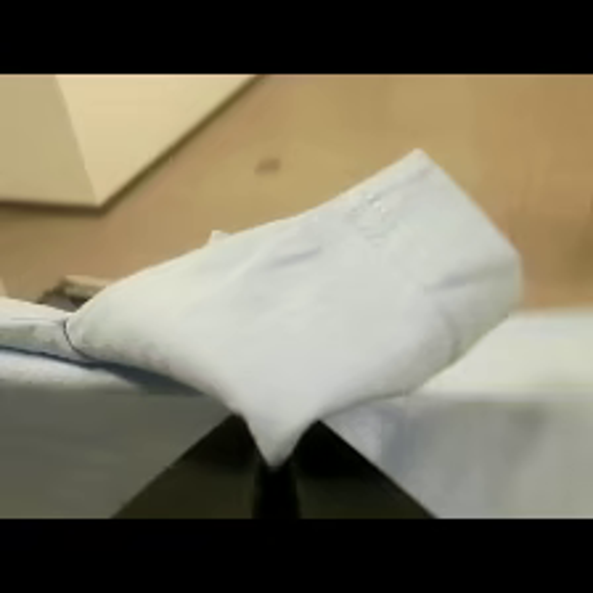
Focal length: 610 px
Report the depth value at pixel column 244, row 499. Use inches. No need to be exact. 4 inches
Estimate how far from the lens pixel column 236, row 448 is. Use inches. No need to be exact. 5 inches
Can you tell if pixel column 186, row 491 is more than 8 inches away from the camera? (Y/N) N
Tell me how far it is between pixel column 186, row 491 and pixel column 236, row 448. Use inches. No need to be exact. 1 inch
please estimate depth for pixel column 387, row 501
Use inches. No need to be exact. 4 inches
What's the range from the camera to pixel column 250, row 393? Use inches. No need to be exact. 5 inches
